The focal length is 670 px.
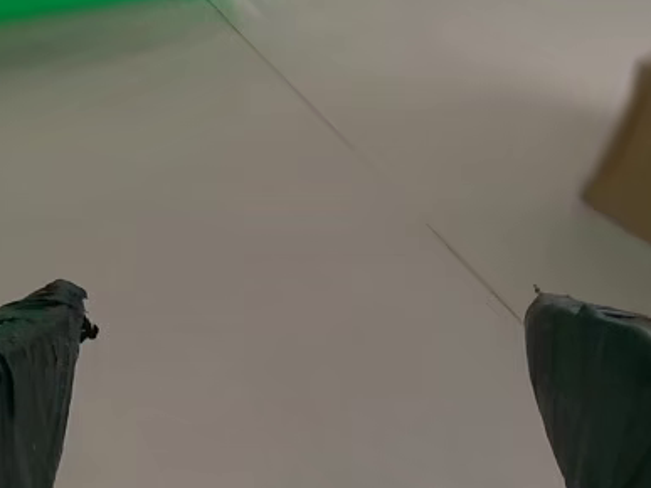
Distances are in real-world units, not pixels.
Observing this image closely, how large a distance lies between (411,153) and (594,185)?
97 mm

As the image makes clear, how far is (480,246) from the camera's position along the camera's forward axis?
33.6 cm

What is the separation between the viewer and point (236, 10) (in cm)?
54.0

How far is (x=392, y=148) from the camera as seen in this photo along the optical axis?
0.395m

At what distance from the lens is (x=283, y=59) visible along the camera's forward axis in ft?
1.562

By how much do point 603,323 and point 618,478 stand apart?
0.018 meters

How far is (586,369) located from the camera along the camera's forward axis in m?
0.087

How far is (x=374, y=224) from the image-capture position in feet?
1.121

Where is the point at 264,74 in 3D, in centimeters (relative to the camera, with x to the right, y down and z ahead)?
(-4.2, -11.6, 45.6)

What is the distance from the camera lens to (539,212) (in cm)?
36.0

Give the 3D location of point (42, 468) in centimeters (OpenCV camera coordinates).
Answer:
(-3.5, 2.8, 7.8)

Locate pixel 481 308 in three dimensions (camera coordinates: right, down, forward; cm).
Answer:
(6.8, 2.9, 30.3)

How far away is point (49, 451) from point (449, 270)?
25.8 cm

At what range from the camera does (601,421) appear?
8.3 cm

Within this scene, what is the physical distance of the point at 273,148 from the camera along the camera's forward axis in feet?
1.266

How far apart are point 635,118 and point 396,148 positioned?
0.399 ft
